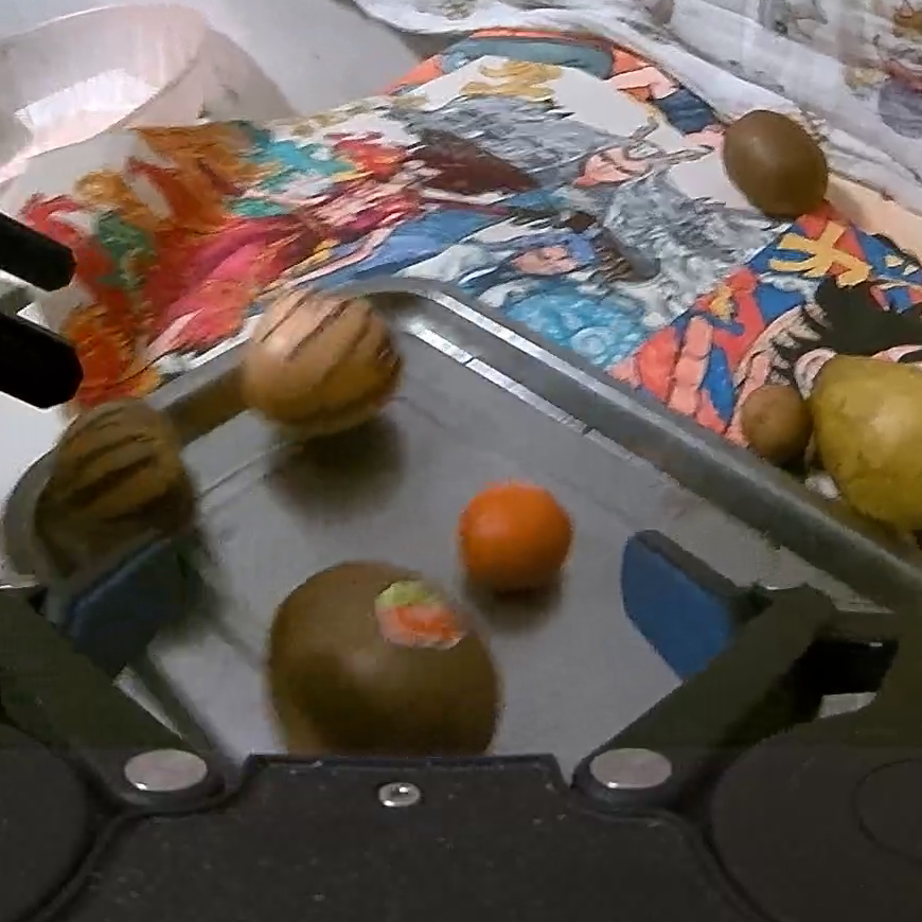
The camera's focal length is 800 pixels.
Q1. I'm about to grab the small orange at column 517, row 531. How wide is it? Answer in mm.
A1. I'd put it at 33mm.

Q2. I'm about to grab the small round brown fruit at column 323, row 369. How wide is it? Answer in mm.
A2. I'd put it at 54mm.

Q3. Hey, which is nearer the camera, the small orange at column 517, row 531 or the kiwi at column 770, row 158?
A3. Pretty sure it's the small orange.

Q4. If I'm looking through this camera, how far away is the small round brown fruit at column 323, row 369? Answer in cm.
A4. 26.0cm, roughly.

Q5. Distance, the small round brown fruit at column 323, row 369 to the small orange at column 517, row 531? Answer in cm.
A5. Straight line: 8.3cm.

